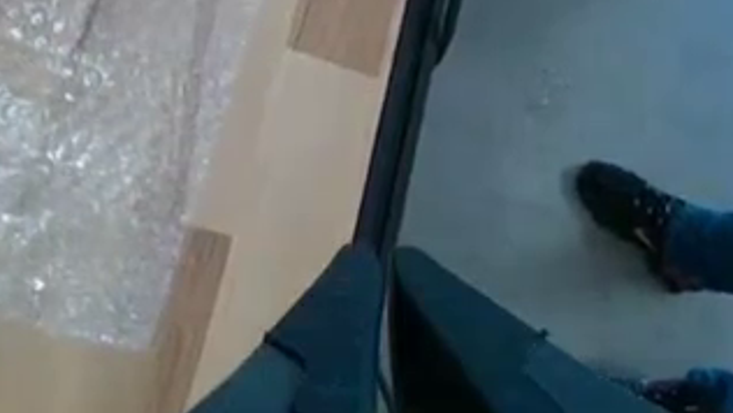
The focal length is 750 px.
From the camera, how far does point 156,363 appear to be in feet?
1.015

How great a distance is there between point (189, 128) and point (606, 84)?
1186 mm

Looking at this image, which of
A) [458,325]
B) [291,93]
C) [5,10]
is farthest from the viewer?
[291,93]

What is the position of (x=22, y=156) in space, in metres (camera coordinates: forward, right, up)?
(0.300, -0.142, 0.021)

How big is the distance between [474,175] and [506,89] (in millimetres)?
170

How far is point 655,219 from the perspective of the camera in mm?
1265

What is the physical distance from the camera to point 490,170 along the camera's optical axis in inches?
49.97

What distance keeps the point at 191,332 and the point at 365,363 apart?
0.849 feet

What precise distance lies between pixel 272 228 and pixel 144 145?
0.219ft

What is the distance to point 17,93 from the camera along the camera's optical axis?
0.990 ft

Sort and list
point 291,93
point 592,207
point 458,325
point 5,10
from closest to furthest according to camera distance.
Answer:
point 458,325 < point 5,10 < point 291,93 < point 592,207

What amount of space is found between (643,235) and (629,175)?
0.349 ft

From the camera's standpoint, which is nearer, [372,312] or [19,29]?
[372,312]

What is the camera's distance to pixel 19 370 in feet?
0.950

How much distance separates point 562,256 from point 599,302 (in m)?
0.101

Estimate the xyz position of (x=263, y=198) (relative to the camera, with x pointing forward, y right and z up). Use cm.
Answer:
(33.6, -4.7, 0.4)

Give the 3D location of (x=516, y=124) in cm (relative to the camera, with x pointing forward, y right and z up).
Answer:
(129.9, 25.4, 14.3)

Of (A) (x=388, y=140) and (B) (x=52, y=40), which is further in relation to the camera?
(A) (x=388, y=140)

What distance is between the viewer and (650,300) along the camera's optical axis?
4.395ft

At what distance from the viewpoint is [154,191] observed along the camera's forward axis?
12.51 inches

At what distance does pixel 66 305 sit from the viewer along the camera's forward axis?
299mm

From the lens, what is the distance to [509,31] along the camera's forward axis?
132.3 centimetres

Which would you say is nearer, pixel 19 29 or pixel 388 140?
pixel 19 29
